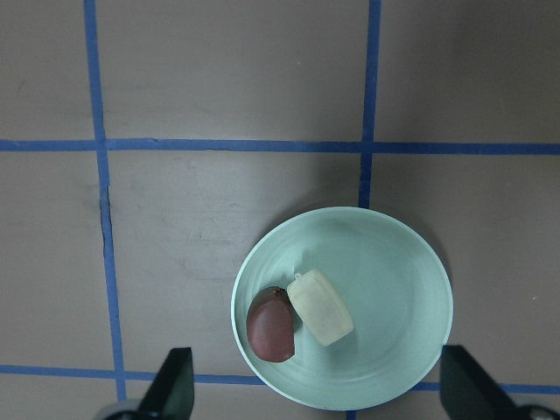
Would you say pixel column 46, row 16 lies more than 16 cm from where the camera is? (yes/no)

Yes.

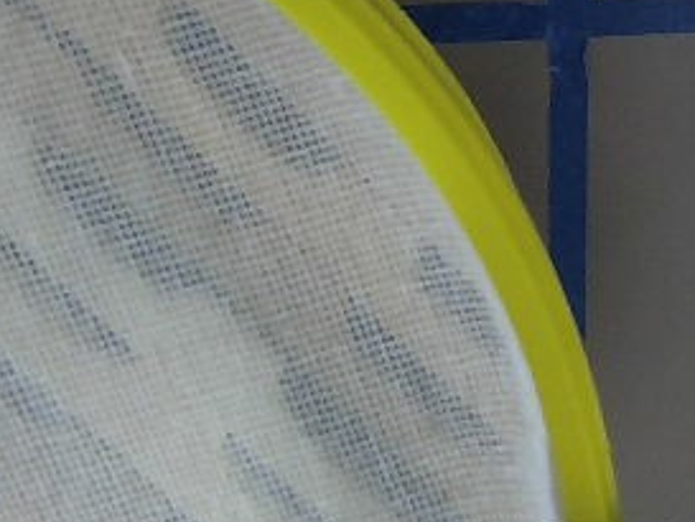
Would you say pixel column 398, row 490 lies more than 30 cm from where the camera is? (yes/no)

No.

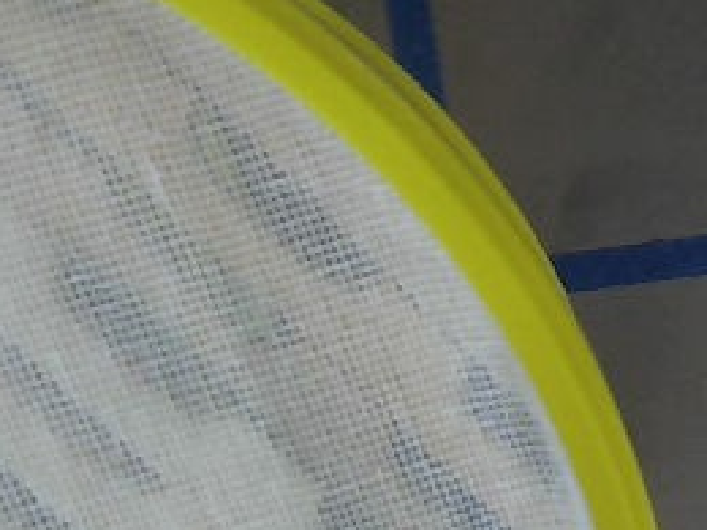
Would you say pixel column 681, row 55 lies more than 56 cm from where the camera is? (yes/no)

No.

